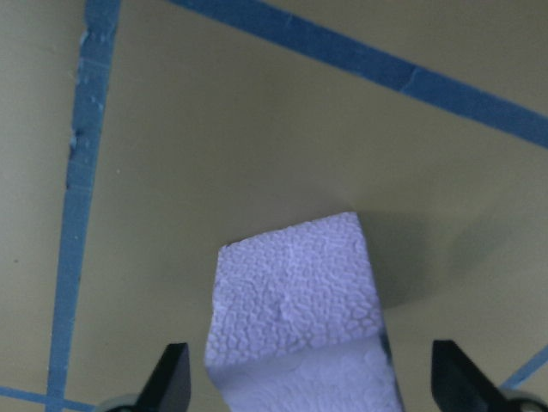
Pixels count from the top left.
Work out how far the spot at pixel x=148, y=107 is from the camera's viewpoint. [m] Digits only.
0.136
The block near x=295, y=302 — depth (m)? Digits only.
0.130
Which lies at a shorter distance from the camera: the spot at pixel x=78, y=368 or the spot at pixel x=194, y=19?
spot at pixel x=194, y=19
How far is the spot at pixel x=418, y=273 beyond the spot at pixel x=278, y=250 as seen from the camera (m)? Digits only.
0.023
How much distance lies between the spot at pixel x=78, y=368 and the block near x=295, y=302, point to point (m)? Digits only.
0.155
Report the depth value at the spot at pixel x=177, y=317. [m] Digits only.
0.194
